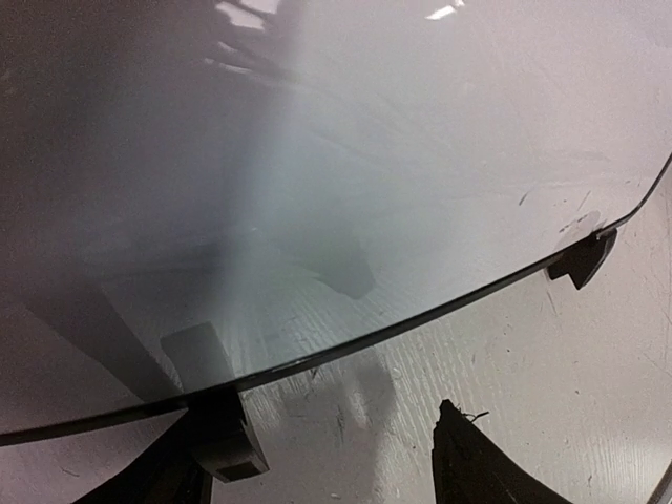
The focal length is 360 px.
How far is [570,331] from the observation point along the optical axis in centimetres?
14.6

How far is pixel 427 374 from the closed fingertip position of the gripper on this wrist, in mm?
44

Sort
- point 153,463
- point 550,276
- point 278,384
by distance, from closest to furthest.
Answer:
point 153,463 < point 278,384 < point 550,276

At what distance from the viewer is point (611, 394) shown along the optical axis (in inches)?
5.95

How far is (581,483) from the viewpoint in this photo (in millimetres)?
134

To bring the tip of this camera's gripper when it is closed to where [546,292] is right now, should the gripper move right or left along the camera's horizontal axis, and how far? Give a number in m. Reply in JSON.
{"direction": "right", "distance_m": 0.102}

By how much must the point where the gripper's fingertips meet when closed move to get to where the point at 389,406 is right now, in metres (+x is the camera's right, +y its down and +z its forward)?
(0.021, 0.003, 0.019)

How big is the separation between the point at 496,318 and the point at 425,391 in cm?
4.3

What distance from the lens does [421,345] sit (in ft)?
0.394

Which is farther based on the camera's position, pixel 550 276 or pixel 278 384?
pixel 550 276

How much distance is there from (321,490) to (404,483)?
0.103 feet

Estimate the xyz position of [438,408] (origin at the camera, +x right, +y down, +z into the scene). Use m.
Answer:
(0.041, 0.060, 0.117)

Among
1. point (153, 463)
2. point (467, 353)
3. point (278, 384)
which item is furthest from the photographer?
point (467, 353)

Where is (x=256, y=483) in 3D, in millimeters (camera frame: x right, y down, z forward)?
(-22, 75, 95)

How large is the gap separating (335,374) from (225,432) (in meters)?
0.046

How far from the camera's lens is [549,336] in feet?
0.461

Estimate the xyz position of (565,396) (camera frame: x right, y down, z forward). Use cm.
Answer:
(11.7, 7.4, 13.8)

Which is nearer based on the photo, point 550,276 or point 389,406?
point 389,406

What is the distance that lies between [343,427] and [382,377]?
2.1cm

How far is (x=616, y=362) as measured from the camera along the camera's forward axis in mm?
156

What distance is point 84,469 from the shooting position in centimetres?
7.9

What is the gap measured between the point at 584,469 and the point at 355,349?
16.4 cm

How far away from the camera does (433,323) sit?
0.405 feet

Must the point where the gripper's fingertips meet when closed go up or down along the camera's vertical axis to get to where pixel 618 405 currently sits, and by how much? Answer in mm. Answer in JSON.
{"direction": "down", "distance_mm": 46}

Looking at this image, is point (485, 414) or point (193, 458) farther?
point (485, 414)

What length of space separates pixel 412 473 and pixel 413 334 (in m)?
0.053

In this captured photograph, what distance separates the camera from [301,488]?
9.8cm
